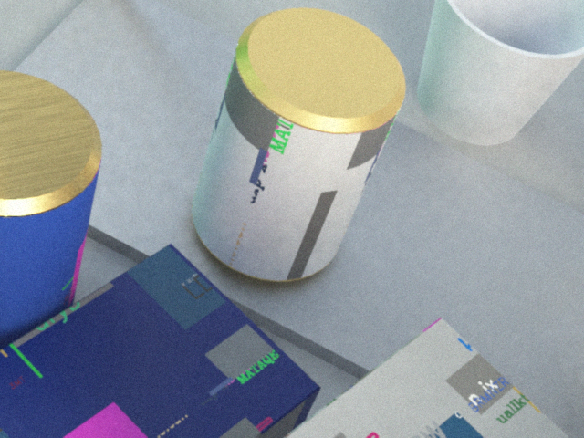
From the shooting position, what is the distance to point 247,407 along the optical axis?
1.652 feet

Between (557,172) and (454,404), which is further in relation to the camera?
(557,172)

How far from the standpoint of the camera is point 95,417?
19.04 inches

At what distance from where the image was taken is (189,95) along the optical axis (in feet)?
2.137

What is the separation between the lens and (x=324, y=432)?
14.25 inches

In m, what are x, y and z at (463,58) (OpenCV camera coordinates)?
(0.088, -0.083, 0.647)

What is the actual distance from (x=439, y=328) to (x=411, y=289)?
0.681 ft

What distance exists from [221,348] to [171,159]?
5.29 inches

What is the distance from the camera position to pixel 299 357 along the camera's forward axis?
0.574 metres

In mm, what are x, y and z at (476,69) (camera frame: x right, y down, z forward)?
(95, -77, 646)

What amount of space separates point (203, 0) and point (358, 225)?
17.9 cm

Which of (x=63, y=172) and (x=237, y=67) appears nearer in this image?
(x=63, y=172)

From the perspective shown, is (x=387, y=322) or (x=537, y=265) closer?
(x=387, y=322)

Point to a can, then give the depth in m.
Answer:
[295,141], 0.512 m

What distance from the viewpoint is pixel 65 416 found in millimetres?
481

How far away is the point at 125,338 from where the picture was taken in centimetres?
51.0

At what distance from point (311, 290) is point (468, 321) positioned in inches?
3.06

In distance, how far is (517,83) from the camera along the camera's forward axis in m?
0.646
